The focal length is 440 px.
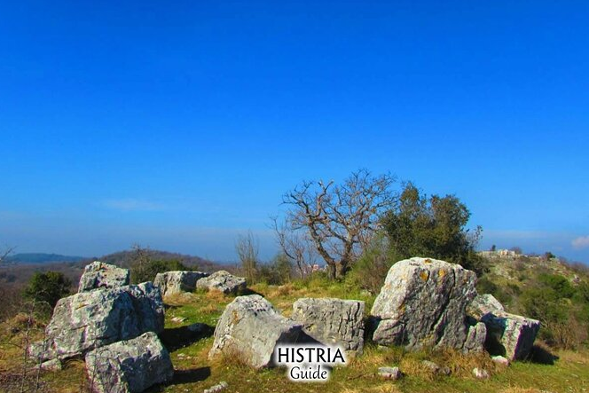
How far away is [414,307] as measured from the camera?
11.1m

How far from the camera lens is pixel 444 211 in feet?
69.0

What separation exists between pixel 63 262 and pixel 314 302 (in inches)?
2508

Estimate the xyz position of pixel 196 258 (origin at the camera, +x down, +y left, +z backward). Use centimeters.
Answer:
(636, 999, -4481)

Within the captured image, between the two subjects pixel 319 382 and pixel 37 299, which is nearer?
pixel 319 382

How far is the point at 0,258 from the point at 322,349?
6.67 meters

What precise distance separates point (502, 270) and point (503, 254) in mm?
9742

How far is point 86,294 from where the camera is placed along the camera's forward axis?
408 inches

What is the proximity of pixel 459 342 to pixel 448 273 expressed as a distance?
5.80 ft

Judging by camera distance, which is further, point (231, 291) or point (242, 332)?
point (231, 291)

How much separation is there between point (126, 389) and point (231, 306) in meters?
3.42

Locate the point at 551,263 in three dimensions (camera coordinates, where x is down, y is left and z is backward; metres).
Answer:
(7.85, -29.79, -50.53)

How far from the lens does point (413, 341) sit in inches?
432

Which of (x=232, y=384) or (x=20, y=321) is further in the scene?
(x=20, y=321)

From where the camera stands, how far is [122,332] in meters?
10.2

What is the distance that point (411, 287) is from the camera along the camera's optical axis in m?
11.1

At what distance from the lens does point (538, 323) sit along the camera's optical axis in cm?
1284

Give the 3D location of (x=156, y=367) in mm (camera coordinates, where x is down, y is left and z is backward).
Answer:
(3180, 2557, -8155)

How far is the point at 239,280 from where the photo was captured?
834 inches

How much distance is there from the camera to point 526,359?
1218cm

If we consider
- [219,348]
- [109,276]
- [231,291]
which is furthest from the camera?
[231,291]

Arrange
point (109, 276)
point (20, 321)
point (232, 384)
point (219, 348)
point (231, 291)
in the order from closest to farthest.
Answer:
point (232, 384) → point (219, 348) → point (20, 321) → point (109, 276) → point (231, 291)

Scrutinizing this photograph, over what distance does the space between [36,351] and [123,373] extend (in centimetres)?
312
